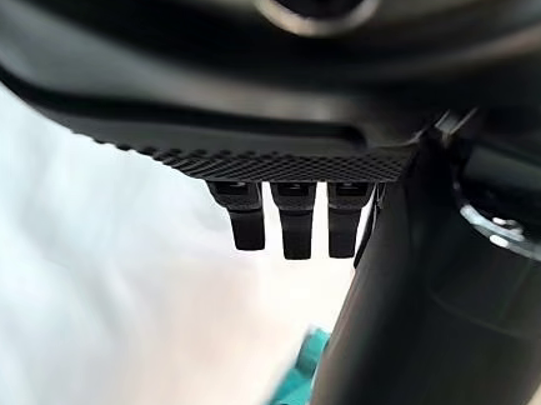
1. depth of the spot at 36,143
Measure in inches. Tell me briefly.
The z-distance from the camera to the spot at 36,143 is 8.8 inches.
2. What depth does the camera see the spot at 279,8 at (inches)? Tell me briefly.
The spot at 279,8 appears at a camera distance of 1.9 inches.
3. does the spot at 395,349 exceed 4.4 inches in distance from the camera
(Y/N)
N
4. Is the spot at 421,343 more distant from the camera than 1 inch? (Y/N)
Y
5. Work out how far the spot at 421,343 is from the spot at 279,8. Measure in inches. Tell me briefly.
From the spot at 421,343 to the spot at 279,8 it is 2.1 inches.
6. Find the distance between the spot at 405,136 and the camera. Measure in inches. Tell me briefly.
The range from the camera to the spot at 405,136 is 2.4 inches.
